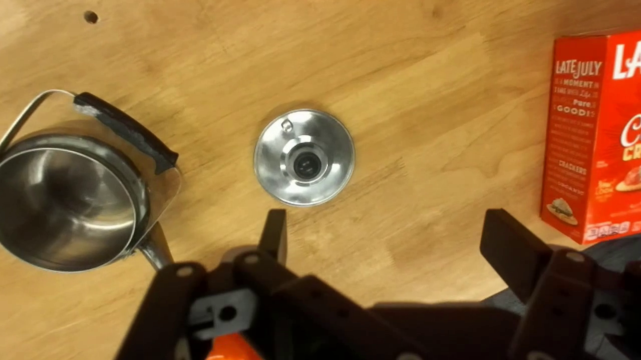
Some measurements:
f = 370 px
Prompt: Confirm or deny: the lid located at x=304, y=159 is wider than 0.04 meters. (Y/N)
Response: Y.

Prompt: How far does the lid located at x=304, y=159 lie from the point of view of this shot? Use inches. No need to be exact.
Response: 14 inches.

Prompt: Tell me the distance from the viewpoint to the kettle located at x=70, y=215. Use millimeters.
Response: 325 millimeters.

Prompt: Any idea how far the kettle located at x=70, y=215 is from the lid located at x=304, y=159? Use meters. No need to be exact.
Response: 0.21 meters.

